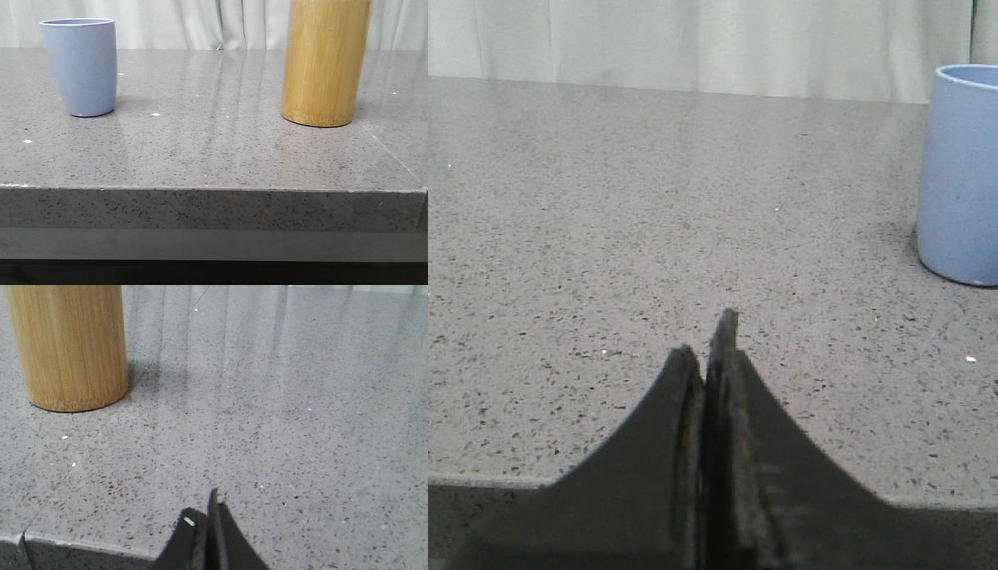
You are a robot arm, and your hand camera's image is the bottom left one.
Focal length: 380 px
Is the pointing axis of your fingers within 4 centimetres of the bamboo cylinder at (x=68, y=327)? no
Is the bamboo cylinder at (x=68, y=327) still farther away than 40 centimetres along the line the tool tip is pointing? no
